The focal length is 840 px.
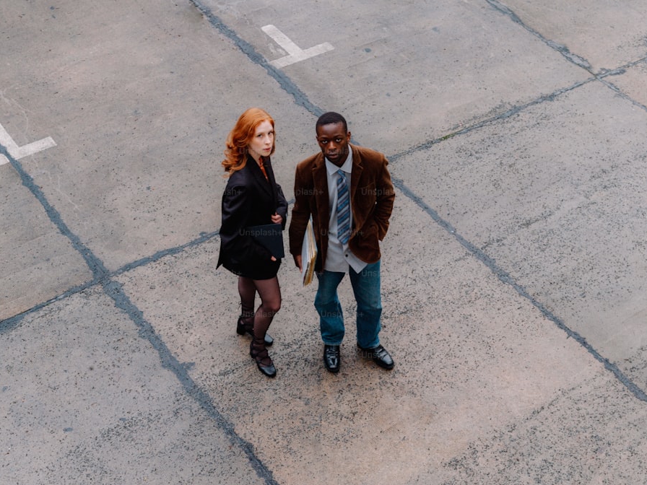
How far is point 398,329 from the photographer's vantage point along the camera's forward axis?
5.82m

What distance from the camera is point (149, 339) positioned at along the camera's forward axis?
18.8ft

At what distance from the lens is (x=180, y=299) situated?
19.7ft

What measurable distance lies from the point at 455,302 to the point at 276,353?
134 centimetres

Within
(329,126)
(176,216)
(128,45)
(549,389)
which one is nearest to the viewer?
(329,126)

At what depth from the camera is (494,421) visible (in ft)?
17.1

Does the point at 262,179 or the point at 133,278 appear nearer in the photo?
the point at 262,179

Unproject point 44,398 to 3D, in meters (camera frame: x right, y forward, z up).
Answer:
(-1.77, 5.37, -0.99)

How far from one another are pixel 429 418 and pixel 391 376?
1.35ft

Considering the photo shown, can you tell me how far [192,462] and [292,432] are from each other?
24.5 inches

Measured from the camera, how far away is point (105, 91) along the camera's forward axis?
7963mm

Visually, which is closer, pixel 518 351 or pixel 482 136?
pixel 518 351

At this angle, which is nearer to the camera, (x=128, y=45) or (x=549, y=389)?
(x=549, y=389)

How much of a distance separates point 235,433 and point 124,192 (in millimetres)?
2594

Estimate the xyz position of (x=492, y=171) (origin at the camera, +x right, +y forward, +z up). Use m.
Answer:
(1.43, 7.12, 0.60)

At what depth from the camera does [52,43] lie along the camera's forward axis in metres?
8.58

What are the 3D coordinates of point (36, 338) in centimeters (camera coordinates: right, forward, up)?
(-195, 576, -65)

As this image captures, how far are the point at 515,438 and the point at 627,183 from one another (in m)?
2.85

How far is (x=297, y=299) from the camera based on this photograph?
19.8 feet

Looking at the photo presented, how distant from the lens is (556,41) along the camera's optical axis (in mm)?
8687

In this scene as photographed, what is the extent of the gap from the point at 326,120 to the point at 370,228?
0.76m

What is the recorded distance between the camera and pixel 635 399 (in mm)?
5343

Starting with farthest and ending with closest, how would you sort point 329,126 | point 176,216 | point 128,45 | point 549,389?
point 128,45, point 176,216, point 549,389, point 329,126
